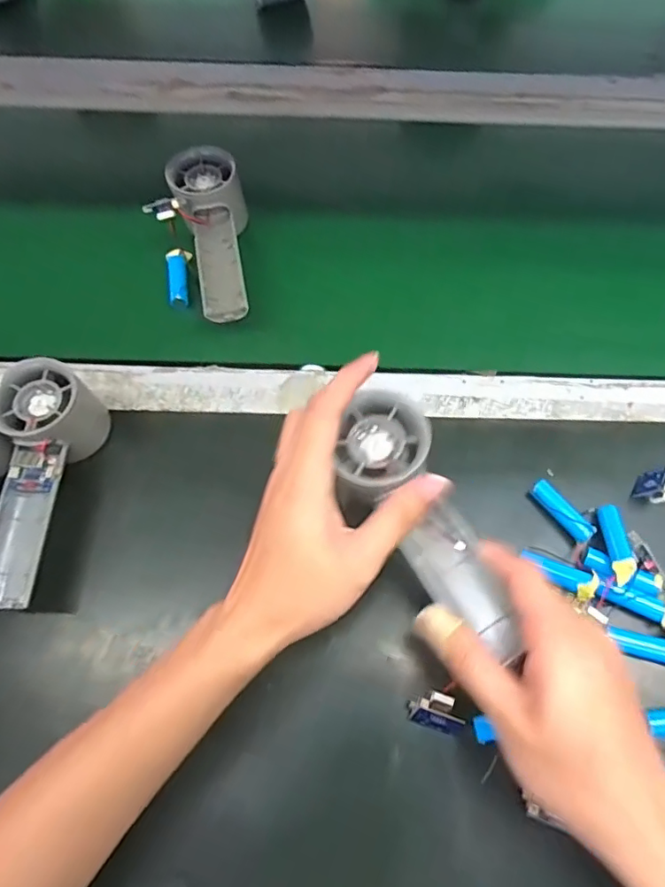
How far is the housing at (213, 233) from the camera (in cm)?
44.9
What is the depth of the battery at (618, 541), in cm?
36.0
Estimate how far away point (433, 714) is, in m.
0.315
